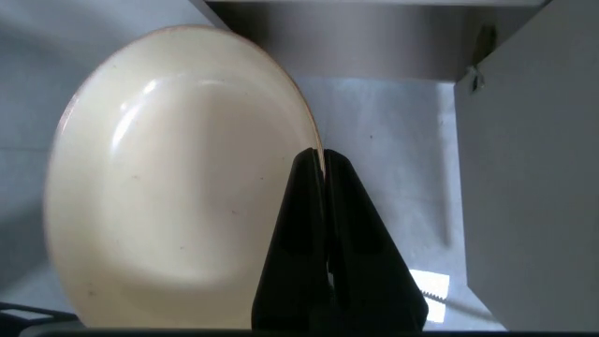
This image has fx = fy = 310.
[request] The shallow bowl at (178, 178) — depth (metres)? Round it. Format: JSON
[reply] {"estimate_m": 0.16}
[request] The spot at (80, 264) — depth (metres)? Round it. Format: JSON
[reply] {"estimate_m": 0.15}
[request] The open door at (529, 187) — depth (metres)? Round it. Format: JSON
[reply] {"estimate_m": 0.34}
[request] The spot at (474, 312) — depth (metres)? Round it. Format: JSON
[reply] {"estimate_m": 0.70}
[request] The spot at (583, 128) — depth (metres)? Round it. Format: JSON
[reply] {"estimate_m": 0.25}
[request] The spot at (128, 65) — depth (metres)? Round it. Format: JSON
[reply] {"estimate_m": 0.16}
